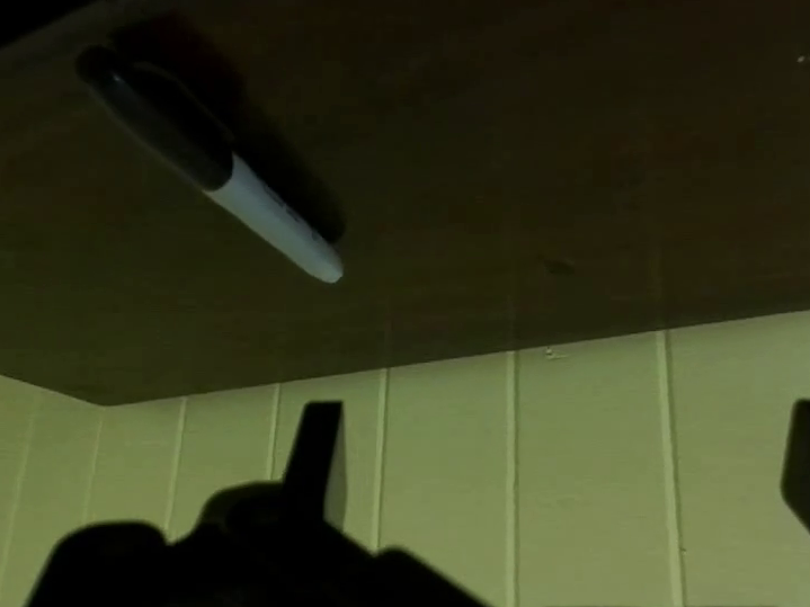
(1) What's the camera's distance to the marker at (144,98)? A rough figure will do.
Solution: 0.21 m
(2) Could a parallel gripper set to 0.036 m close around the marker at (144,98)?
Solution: Yes
